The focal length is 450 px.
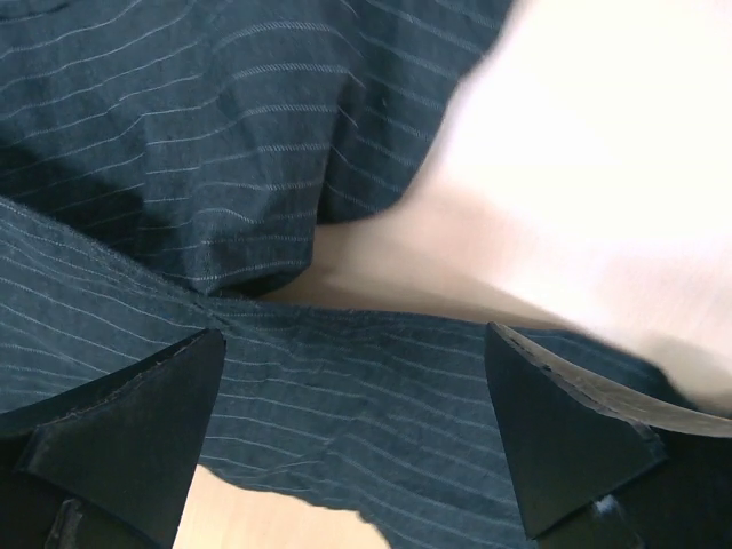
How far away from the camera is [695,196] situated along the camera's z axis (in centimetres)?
18.3

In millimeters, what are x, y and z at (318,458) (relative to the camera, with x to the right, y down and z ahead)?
(-25, 92, 230)

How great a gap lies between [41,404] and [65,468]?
0.87 inches

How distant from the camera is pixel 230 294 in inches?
7.68

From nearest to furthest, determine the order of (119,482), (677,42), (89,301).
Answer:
(119,482)
(677,42)
(89,301)

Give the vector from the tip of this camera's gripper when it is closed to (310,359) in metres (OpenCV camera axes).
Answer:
(-0.022, 0.020, 0.065)

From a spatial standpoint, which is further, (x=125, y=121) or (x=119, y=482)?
(x=125, y=121)

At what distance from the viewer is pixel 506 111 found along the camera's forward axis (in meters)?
0.19

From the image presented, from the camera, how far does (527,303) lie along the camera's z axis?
207 mm

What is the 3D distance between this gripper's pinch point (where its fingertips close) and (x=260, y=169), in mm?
73

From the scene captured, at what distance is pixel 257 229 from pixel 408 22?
0.10m

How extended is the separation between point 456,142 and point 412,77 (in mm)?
32

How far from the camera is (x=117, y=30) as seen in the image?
0.648ft

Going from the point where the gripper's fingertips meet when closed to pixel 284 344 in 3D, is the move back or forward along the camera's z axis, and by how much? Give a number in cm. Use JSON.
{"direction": "forward", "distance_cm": 6.1}

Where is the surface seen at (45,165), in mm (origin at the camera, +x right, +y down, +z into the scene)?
(-159, -55, 219)

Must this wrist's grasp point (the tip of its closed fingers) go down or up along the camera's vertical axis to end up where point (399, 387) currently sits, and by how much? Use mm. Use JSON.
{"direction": "down", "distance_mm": 33}

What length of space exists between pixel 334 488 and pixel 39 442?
0.632ft

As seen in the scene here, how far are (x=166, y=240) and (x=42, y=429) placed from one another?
0.491 ft

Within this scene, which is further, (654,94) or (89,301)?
(89,301)

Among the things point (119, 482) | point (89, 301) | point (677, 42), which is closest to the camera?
point (119, 482)

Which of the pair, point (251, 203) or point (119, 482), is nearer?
point (119, 482)

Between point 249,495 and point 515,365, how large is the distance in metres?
0.21

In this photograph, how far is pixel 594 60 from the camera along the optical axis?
176 millimetres

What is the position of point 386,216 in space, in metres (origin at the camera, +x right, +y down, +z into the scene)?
(0.008, -0.028, 0.207)

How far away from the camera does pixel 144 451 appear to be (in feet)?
0.32

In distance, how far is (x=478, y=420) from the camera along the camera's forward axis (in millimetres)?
210

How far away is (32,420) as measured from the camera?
0.08 meters
